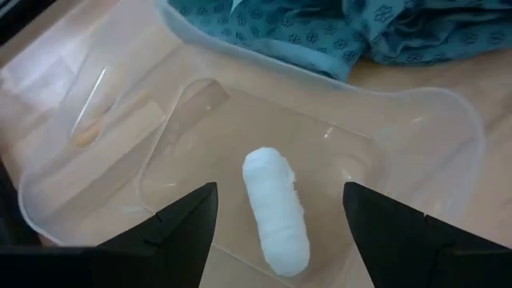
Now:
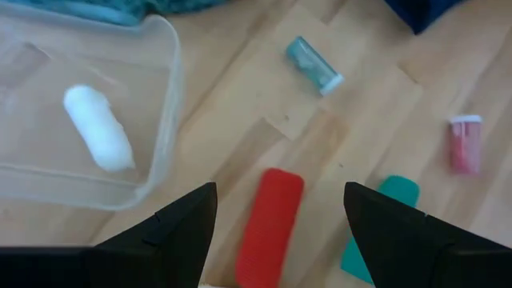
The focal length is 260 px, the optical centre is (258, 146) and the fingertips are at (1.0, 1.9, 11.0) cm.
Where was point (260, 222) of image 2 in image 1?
out of view
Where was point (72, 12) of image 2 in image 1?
[274, 53]
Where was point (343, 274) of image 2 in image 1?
out of view
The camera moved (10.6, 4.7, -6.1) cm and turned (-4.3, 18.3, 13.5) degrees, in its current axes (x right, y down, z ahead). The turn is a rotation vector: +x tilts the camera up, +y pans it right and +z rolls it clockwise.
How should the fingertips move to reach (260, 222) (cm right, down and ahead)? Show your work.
Same point in image 1: out of view, so can't triangulate
Estimated depth ≈ 22.3 cm
Right of the camera = (x - centre x) * depth / focal length = (260 - 258) * 22.3 / 260 = 0.2 cm
Down from the camera = (y - centre y) * depth / focal length = (222 - 146) * 22.3 / 260 = 6.5 cm
From the fingertips = (right, down, depth) - fingertips = (0.2, 6.5, 22.3) - (1.0, 1.9, 11.0) = (-0.8, 4.6, 11.3) cm
Between the fingers? no
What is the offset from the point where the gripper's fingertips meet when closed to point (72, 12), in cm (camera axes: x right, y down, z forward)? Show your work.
Same point in image 1: (274, 53)
Lens distortion: small
Without the rotation = (274, 53) rotated by (4.3, -18.3, -13.5) degrees = (162, 34)
Parallax in x = 162 - 72 = 90 px
Pixels from centre = 162 - 258 = -96 px
Depth = (focal length * move right - pixels from centre * move ahead) / parallax = (260 * 10.6 - (-96) * (-6.1)) / 90 = (2756 - 585.6) / 90 = 2170.4 / 90 = 24.1 cm
Right of the camera ≈ -17.5 cm
Down from the camera ≈ -12.6 cm
From the fingertips = (right, down, depth) - fingertips = (-17.5, -12.6, 24.1) - (1.0, 1.9, 11.0) = (-18.5, -14.5, 13.1) cm
Between the fingers? no
